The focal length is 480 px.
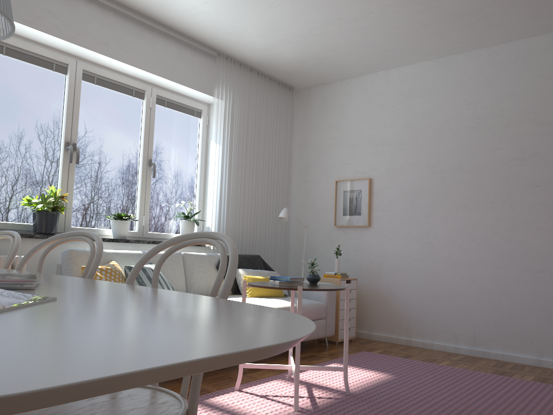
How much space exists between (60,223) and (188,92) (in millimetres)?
1822

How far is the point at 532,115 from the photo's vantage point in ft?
14.0

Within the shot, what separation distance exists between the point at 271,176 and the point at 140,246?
190cm

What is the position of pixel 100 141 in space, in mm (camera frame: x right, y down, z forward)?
(-1549, -652, 4221)

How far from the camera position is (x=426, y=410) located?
8.96 feet

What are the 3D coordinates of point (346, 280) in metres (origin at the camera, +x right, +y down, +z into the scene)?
(0.74, 0.67, 5.02)

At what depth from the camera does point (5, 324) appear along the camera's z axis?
0.56 meters

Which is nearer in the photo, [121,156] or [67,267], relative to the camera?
[67,267]

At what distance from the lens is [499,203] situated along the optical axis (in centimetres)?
438

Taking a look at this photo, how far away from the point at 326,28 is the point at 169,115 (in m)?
1.74

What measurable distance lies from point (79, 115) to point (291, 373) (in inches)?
108

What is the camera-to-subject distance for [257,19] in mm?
4213

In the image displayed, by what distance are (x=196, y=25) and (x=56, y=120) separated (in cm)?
151

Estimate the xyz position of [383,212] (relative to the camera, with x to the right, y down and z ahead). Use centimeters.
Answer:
(114, -3, 511)

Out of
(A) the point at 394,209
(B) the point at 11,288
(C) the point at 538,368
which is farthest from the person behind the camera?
(A) the point at 394,209

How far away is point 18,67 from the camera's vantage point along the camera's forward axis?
3693 millimetres

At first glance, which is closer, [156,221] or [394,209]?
[156,221]

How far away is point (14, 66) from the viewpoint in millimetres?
3666

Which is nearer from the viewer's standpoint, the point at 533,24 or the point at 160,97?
the point at 533,24

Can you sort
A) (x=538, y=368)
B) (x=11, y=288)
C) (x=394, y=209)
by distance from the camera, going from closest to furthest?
(x=11, y=288)
(x=538, y=368)
(x=394, y=209)

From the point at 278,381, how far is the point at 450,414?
1.09 m

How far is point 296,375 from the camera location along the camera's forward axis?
265 cm

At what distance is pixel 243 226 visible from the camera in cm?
517
